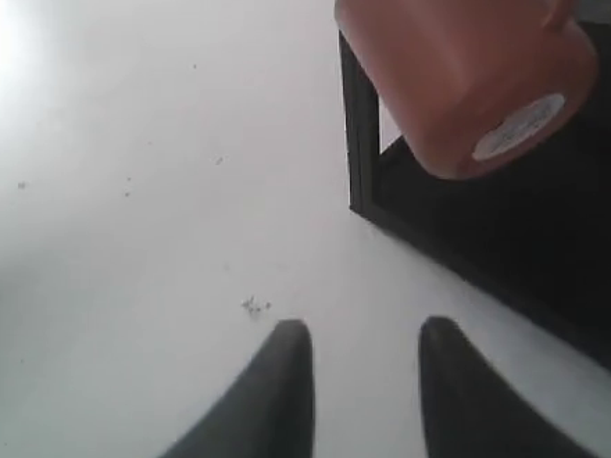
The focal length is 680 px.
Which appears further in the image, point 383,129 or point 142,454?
point 383,129

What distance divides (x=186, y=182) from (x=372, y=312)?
0.190 m

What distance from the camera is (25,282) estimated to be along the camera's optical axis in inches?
19.80

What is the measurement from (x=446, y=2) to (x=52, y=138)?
0.430m

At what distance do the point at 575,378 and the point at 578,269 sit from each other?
0.261 feet

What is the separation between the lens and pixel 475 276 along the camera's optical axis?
1.578 ft

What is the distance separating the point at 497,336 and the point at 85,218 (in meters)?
0.317

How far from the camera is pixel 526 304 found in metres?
0.463

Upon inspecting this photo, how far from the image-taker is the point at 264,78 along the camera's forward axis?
0.636 m

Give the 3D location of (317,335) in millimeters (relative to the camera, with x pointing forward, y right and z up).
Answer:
(467, 8, -71)

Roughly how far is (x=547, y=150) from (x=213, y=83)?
0.305 m

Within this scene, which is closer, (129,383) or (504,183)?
(129,383)

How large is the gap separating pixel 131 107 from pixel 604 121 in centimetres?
42.4

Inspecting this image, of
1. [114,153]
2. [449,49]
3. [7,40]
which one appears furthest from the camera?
[7,40]

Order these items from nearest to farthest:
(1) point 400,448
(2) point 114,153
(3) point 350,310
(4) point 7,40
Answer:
(1) point 400,448 < (3) point 350,310 < (2) point 114,153 < (4) point 7,40

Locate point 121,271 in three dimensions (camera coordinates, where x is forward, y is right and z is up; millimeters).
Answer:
(505, -131, -30)

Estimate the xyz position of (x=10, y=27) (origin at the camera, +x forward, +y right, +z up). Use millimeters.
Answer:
(697, -292, 202)

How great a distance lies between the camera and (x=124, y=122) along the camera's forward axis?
0.604 meters

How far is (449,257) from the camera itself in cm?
49.0

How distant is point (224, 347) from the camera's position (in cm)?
46.3

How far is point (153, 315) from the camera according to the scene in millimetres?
481

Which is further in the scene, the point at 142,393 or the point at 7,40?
the point at 7,40

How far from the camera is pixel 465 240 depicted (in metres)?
0.497
